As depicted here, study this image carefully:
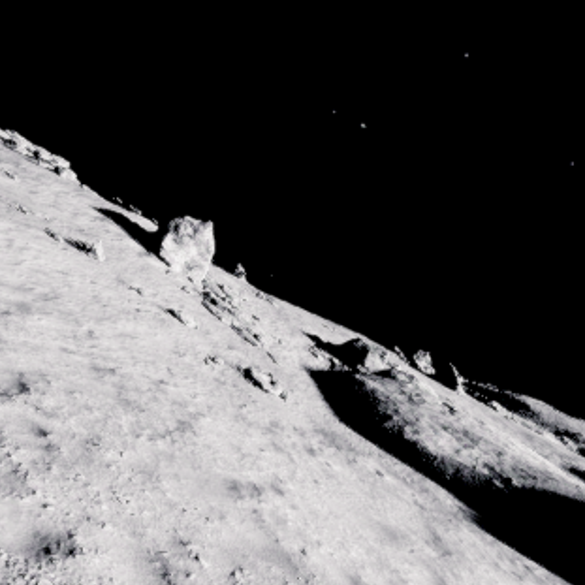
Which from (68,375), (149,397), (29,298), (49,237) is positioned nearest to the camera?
(68,375)

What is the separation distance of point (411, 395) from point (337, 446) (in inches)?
491

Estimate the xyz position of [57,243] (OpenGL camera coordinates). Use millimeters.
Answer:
(-8447, 1737, -20875)

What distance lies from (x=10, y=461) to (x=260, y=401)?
12127 mm

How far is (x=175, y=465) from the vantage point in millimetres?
7879

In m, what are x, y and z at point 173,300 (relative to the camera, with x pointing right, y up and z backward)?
(-4.92, -0.31, -24.39)

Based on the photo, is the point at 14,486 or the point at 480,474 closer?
the point at 14,486

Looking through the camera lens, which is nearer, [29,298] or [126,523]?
[126,523]

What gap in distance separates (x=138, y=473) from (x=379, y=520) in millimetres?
6086

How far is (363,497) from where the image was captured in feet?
42.0

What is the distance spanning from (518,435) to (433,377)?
1863 centimetres

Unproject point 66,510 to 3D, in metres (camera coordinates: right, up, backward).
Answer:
(-1.97, -1.89, -5.16)

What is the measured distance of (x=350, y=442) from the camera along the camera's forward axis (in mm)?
19896

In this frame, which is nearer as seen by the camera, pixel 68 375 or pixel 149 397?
pixel 68 375

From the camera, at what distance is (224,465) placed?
912 centimetres

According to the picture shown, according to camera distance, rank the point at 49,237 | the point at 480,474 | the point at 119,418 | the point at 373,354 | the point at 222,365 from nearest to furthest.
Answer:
the point at 119,418
the point at 222,365
the point at 49,237
the point at 480,474
the point at 373,354

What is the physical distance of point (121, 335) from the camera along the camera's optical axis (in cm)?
1510

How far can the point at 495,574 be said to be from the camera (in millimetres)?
12863

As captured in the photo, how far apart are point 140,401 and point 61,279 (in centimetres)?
801

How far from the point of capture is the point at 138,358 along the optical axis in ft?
45.0

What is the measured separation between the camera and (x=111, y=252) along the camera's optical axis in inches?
985

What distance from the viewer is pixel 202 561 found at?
5.60 m

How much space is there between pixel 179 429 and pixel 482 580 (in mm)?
6383
